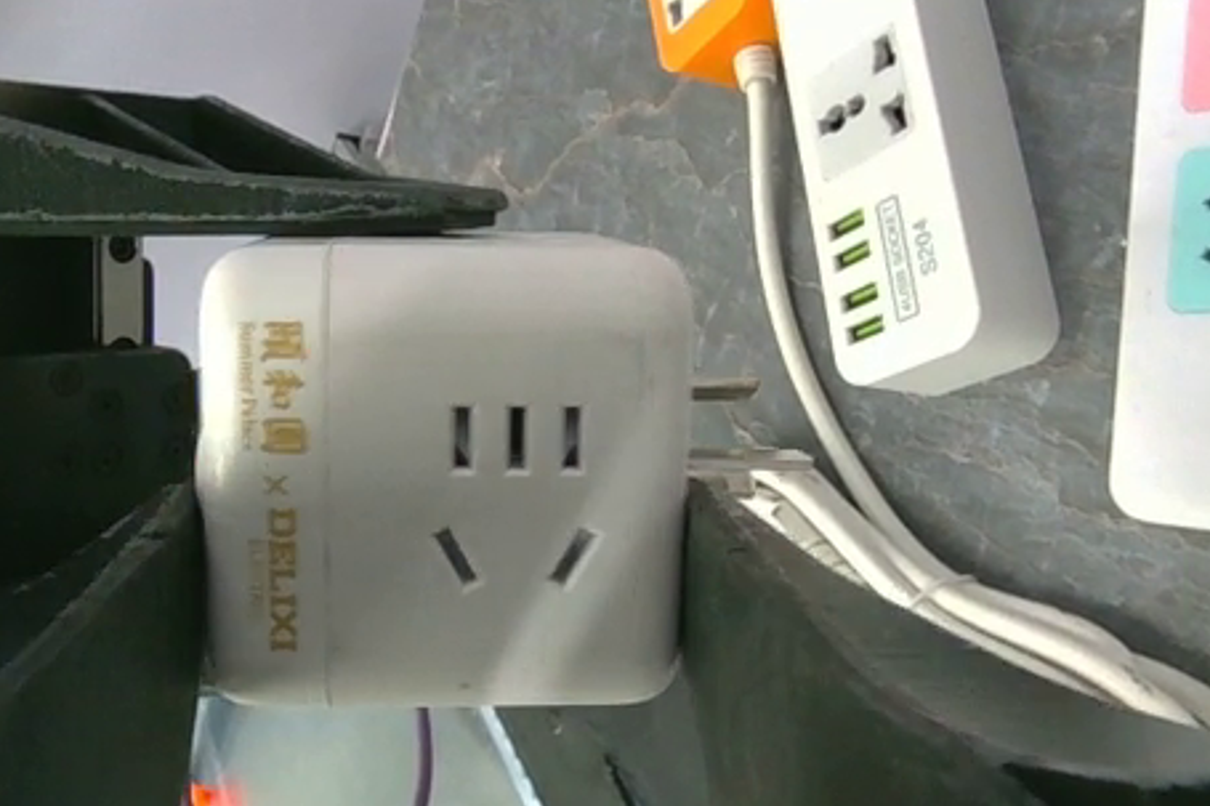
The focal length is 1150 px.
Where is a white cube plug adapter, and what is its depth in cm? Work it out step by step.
Position in the image: (440, 461)
Opposite edges: (198, 470), (684, 470)
Span in the image = 684 - 198 = 486 px
Actual span ~ 5.6 cm
Distance = focal length * actual span / span in the image = 1150 * 5.6 / 486 = 13.3 cm
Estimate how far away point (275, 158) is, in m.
0.195
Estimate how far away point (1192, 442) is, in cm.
23.2
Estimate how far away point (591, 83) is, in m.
0.502
